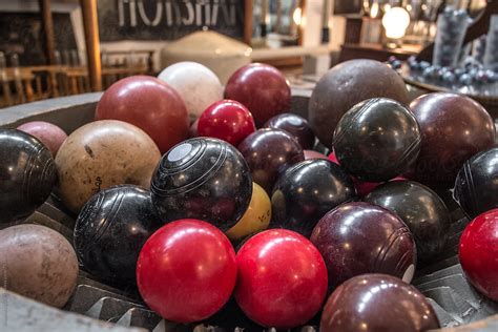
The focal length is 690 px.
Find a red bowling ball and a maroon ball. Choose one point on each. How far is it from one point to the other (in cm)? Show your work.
Red bowling ball: pixel (186, 270), depth ≈ 68.2 cm
Maroon ball: pixel (365, 243), depth ≈ 74.5 cm
Offset in the image plane ≈ 18.8 cm
Depth offset = 74.5 - 68.2 = 6.3 cm
Total distance = √(offset in the image plane² + depth offset²) = √(18.8² + 6.3²) = 19.8 cm
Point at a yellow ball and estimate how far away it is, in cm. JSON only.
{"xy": [253, 215], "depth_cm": 86.4}
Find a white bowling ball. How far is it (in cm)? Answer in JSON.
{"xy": [193, 85], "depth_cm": 113.5}
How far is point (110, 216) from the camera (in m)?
0.79
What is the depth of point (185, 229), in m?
0.71
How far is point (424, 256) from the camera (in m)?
0.84
